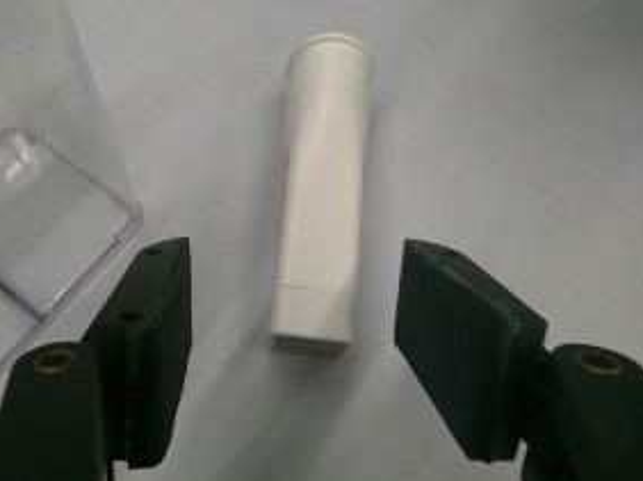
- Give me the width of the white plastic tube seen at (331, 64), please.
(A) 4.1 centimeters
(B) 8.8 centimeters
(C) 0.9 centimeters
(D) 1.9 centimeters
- D
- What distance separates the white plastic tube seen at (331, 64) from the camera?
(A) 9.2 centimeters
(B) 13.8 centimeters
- B
